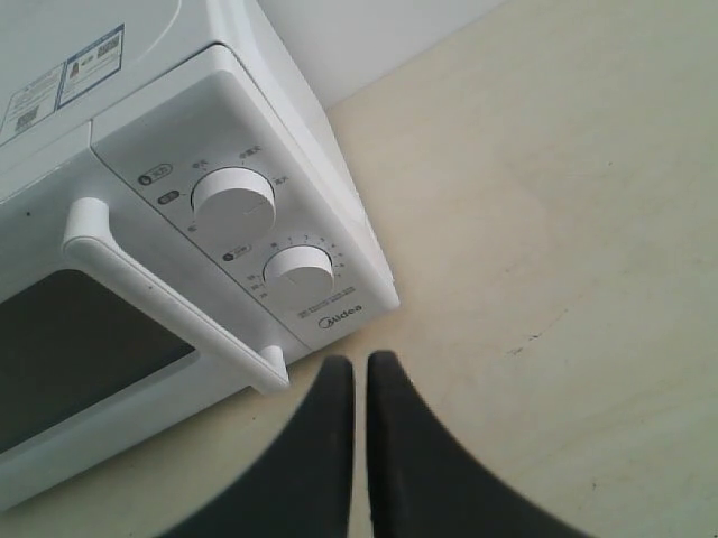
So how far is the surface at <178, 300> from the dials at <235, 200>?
70 millimetres

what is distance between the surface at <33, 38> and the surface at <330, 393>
458 millimetres

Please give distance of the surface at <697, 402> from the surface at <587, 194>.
179 millimetres

